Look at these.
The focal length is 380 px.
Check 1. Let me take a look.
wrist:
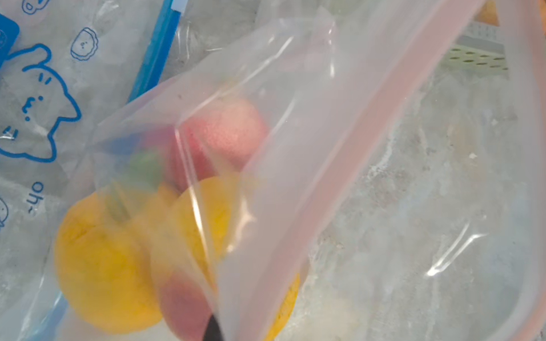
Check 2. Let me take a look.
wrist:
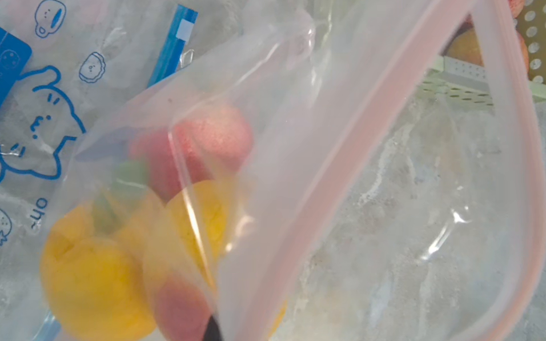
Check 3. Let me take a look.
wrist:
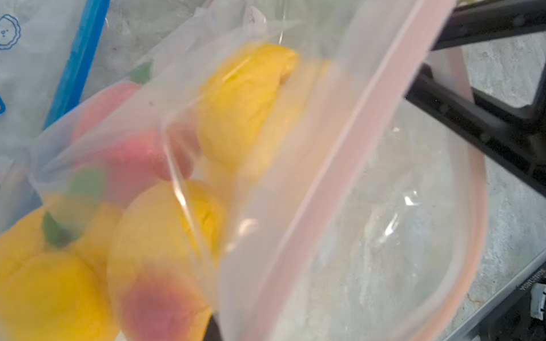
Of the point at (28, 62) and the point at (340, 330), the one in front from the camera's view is the point at (28, 62).
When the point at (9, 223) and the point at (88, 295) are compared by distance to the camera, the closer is the point at (88, 295).
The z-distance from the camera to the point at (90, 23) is 0.23 m.
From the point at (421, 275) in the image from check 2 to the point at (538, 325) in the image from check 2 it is 0.14 m.
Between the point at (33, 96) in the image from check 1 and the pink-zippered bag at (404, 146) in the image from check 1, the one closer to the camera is the point at (33, 96) in the image from check 1.
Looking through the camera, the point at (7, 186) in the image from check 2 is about 0.22 m away.
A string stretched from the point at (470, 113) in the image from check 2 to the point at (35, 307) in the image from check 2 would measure 0.40 m.
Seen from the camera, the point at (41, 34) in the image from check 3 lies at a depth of 0.22 m.
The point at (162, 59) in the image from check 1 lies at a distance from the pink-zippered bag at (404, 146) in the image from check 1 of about 0.21 m.
